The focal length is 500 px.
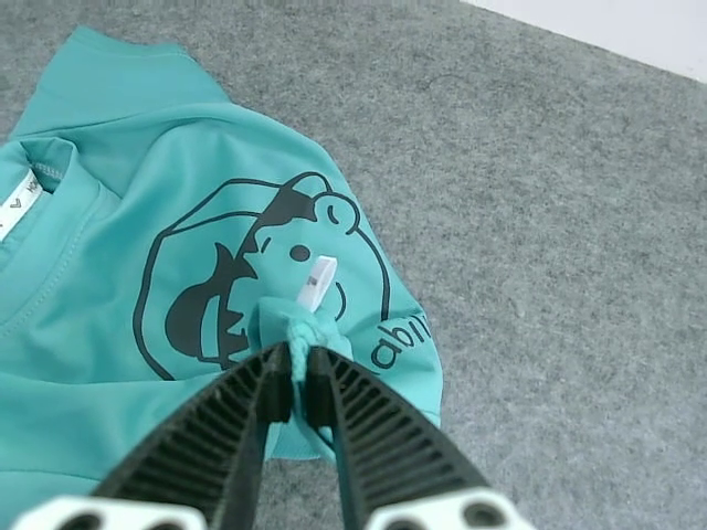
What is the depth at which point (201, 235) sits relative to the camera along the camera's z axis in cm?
24.8

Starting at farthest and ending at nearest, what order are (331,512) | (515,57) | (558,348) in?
(515,57), (558,348), (331,512)

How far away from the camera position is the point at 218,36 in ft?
1.156

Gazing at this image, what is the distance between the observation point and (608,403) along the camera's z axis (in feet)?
0.856

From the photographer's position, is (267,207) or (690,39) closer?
(267,207)

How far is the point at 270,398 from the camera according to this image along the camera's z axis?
4.49 inches

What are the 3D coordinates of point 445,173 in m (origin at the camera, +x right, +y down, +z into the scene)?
(0.063, -0.054, 0.315)

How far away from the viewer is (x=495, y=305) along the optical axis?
0.280m

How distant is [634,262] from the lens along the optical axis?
0.298 m

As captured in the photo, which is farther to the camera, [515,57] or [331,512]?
[515,57]

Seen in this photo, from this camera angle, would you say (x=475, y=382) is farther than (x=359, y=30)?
No

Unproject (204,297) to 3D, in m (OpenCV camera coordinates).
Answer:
(-0.066, 0.018, 0.237)

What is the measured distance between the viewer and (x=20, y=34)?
0.344 metres

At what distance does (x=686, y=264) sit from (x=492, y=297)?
0.123 meters

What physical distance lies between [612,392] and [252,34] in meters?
0.320

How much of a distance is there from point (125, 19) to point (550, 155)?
307 mm

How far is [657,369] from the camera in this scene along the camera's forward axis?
0.271m

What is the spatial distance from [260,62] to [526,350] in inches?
9.94

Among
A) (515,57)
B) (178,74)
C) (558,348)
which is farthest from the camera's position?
(515,57)

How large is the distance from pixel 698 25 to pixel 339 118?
24.8 cm

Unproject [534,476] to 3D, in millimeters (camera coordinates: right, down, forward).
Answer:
(91, 105, 244)

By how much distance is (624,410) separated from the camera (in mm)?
260

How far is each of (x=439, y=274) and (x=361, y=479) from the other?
0.681 feet
